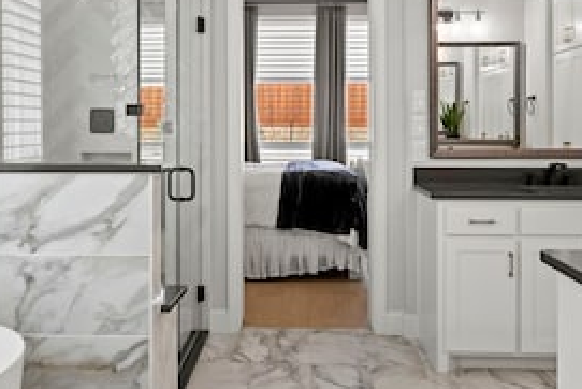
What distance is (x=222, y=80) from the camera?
145 inches

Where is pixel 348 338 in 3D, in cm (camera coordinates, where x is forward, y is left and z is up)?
(372, -30, -75)

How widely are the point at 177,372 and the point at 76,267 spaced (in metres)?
0.71

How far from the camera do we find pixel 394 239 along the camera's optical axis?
12.3ft

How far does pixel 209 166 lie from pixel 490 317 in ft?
5.18

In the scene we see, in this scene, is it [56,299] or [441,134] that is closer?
[56,299]

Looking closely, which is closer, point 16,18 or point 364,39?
point 16,18

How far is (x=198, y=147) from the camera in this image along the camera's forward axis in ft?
11.6

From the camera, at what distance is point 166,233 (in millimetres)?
2853

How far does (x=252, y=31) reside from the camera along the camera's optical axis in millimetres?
7048

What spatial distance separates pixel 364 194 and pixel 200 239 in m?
1.81

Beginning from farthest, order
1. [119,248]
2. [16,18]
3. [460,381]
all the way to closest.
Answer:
[460,381] → [16,18] → [119,248]

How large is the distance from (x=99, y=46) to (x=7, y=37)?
1.38ft

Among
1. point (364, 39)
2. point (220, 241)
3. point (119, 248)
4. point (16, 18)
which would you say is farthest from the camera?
point (364, 39)

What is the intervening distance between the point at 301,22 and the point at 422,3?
11.7 feet

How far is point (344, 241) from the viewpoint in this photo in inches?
199

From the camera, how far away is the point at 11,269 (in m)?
2.23

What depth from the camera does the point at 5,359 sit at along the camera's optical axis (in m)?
1.67

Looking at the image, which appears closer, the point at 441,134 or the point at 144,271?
the point at 144,271

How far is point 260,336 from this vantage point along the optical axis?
3739 mm

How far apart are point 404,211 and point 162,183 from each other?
1.65 m

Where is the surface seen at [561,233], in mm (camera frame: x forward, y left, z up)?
(3182, -1219, -169)

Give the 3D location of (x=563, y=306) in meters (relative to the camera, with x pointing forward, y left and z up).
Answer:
(1.55, -0.60, -0.24)
